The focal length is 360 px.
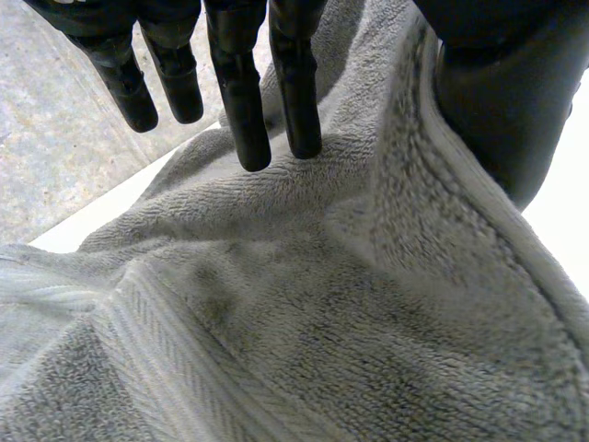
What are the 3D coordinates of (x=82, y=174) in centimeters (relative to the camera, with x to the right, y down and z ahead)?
(-35.0, -8.1, 58.9)

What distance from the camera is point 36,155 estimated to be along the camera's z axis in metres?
0.55

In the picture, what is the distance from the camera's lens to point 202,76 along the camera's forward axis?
676 millimetres

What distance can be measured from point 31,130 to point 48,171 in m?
0.06

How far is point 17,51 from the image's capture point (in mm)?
517

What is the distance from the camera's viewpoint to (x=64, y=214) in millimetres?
582

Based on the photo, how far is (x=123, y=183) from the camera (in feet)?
2.01

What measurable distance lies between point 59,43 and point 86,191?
22.5 centimetres

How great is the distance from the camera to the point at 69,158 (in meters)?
0.57

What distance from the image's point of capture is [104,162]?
23.83 inches

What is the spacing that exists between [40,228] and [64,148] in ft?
0.43

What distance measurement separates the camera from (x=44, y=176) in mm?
558

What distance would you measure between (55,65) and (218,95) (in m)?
0.27

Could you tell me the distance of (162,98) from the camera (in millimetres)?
641

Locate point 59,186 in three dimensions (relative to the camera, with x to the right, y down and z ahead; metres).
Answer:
(-0.377, -0.060, 0.573)

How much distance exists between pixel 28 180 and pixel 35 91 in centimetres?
13.3

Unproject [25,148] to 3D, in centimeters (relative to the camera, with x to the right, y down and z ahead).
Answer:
(-40.7, -11.4, 53.9)
